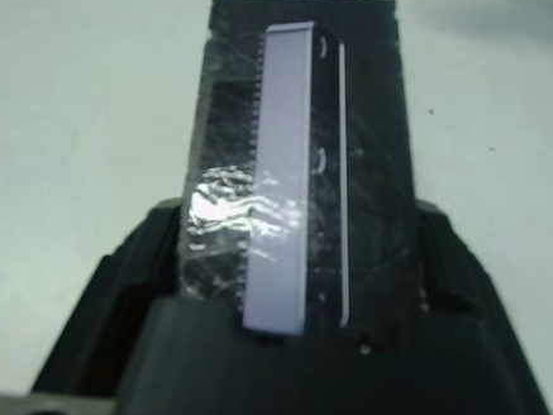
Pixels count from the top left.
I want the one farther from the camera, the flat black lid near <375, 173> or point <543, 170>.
point <543, 170>

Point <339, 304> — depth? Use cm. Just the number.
7.8

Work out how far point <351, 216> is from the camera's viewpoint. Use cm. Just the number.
8.8

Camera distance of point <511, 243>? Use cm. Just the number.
13.5

